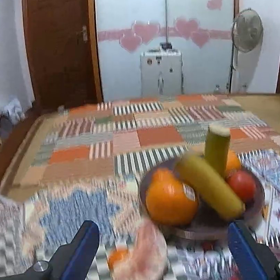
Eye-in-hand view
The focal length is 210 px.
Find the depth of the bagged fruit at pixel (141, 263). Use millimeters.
199 millimeters

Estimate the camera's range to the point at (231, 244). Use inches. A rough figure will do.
4 inches

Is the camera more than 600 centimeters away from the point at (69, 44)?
nope

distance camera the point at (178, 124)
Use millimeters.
1020 millimeters

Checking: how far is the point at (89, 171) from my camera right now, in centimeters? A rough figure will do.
74 centimeters

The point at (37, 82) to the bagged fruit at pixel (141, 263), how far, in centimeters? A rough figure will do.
285 centimeters

